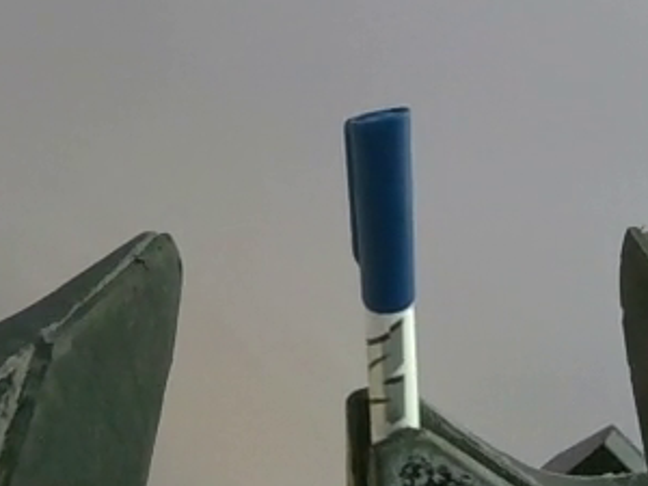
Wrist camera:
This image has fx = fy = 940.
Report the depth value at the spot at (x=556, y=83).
80.5 cm or so.
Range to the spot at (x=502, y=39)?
About 81.4 cm.
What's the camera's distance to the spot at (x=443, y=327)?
Roughly 84.1 cm from the viewpoint.
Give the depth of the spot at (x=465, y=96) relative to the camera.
Depth: 82.4 cm.
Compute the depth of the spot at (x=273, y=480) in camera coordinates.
Around 88.5 cm.
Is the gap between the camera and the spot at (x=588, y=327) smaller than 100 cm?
yes
